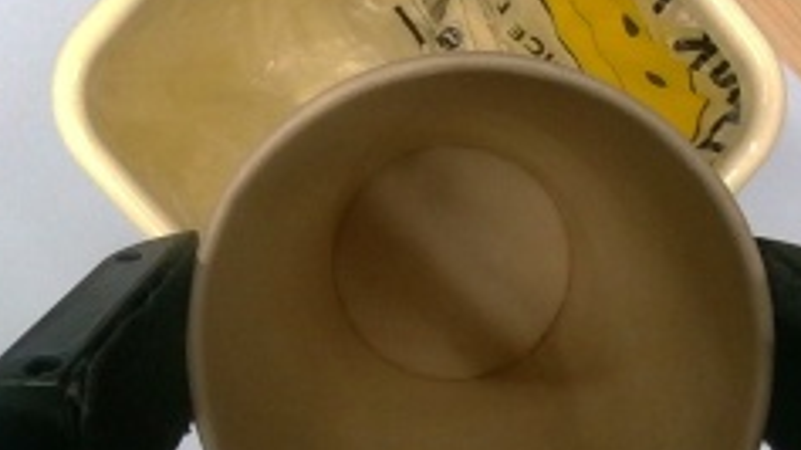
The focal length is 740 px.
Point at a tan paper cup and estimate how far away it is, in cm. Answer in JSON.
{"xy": [481, 333], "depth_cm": 16.8}
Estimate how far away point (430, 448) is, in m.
0.135
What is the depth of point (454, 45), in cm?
33.4
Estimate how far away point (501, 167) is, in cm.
16.3
